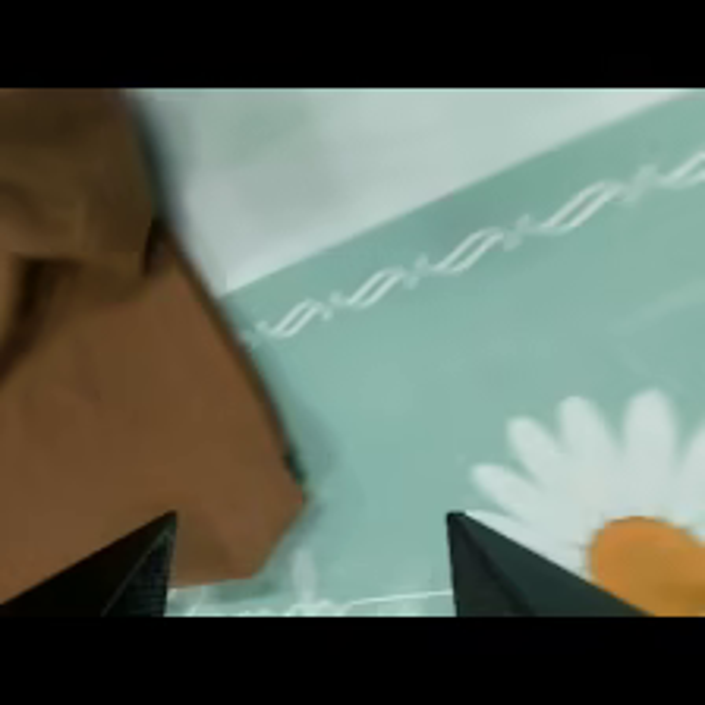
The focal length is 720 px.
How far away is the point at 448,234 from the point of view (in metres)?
0.236

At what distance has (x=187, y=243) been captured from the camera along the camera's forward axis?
0.285m

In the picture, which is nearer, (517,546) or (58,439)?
(517,546)

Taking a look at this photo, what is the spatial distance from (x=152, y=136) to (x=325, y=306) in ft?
0.312

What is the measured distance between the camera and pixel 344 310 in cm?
26.2

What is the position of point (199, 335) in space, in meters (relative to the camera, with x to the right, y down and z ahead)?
(-0.043, -0.023, 0.294)

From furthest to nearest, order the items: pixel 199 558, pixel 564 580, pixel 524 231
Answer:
1. pixel 199 558
2. pixel 524 231
3. pixel 564 580

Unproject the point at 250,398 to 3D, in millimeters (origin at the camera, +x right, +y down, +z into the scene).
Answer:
(-22, 3, 290)

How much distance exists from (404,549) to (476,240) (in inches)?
4.75

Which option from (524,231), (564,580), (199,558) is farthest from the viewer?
(199,558)

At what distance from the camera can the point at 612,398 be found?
0.738ft

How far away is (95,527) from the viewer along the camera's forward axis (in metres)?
0.359

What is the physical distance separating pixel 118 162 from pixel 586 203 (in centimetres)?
16.1

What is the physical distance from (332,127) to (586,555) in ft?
0.550

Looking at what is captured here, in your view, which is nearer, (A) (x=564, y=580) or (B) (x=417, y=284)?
(A) (x=564, y=580)

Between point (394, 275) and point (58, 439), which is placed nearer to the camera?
point (394, 275)

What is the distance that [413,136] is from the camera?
0.758 feet

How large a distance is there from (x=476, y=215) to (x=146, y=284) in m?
0.136

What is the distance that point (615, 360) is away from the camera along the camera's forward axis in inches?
8.74

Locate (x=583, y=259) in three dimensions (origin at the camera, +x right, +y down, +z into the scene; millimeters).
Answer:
(84, -40, 219)

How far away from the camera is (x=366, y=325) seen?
25.9 centimetres

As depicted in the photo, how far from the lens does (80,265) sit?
0.999 ft

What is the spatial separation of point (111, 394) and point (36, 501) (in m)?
0.088
